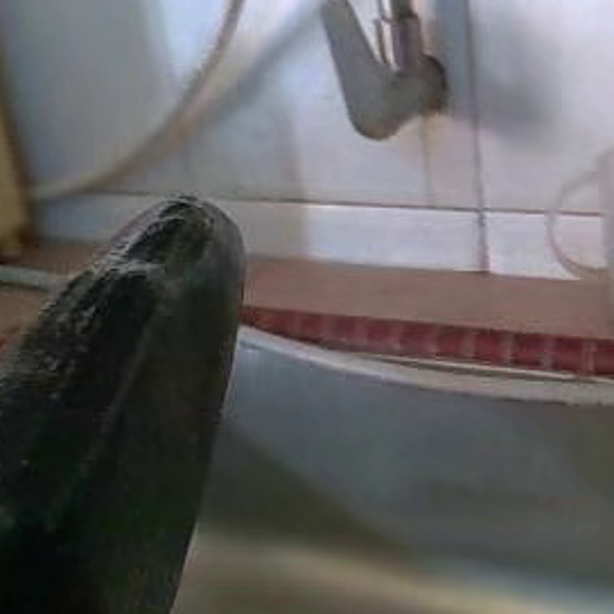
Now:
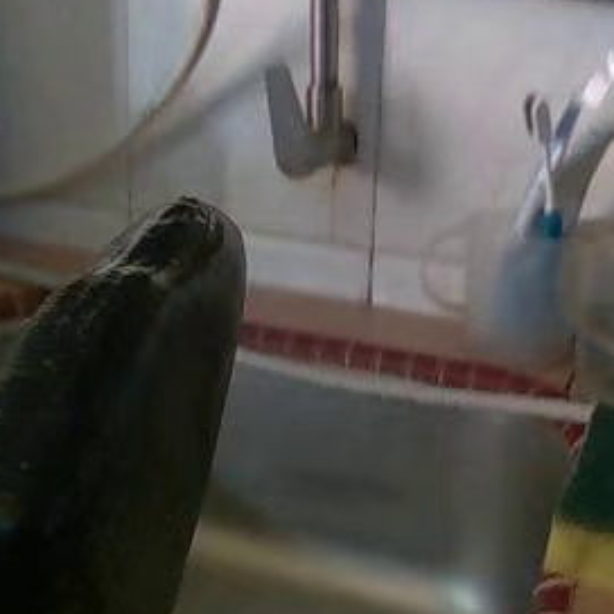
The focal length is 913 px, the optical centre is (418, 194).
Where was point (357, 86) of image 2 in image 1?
[438, 11]
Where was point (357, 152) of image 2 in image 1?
[448, 93]
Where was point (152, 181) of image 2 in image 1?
[213, 157]
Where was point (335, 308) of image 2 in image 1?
[443, 285]
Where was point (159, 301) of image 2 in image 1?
on the gripper
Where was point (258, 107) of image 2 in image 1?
[319, 54]
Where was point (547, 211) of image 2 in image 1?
out of view
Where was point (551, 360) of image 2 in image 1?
out of view
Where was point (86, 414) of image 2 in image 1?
on the gripper
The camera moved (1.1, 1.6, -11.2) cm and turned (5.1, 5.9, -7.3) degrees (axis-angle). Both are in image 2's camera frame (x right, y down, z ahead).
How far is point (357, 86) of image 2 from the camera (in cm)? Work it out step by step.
In image 1: (438, 11)
Lens distortion: small
Corrected for the turn = (438, 11) rotated by (-5.1, -5.9, 7.3) degrees = (362, 92)
Shift in y = 92 - 86 = 6 px, too small to triangulate
Depth: about 58.9 cm
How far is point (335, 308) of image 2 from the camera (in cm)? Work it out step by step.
In image 1: (443, 285)
Lens distortion: small
Corrected for the turn = (443, 285) rotated by (-5.1, -5.9, 7.3) degrees = (332, 365)
Shift in y = 365 - 308 = 57 px
Pixels from centre = 365 - 194 = 171 px
Depth = (focal length * move down - pixels from centre * move ahead) / shift = (913 * 1.6 - 171 * (-11.2)) / 57 = (1460.8 - (-1915.2)) / 57 = 3376 / 57 = 59.2 cm
